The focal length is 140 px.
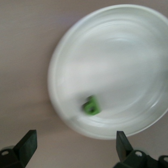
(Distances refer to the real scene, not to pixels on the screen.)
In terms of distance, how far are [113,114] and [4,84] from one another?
18.2cm

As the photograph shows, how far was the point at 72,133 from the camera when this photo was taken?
9.80 inches

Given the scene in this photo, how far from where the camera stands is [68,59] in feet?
0.632

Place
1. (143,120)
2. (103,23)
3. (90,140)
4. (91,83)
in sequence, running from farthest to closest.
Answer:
(90,140)
(143,120)
(91,83)
(103,23)

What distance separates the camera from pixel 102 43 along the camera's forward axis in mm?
196

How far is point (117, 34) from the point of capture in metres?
0.193

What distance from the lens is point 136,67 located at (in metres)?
0.213

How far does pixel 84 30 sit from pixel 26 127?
0.187 metres

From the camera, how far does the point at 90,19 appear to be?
171 millimetres

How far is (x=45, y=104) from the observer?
8.84 inches

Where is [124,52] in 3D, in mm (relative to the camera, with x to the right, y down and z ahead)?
(62, -48, 204)

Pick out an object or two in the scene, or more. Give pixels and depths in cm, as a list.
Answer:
- beige plate (148, 52): 20.6 cm

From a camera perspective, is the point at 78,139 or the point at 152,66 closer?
the point at 152,66

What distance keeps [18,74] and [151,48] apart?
0.672 feet

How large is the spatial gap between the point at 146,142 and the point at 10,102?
26.8cm

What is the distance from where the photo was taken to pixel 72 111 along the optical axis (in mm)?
217

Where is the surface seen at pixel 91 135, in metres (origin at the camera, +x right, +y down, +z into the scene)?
(0.012, 0.085, 0.223)

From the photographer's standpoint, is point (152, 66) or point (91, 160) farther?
point (91, 160)
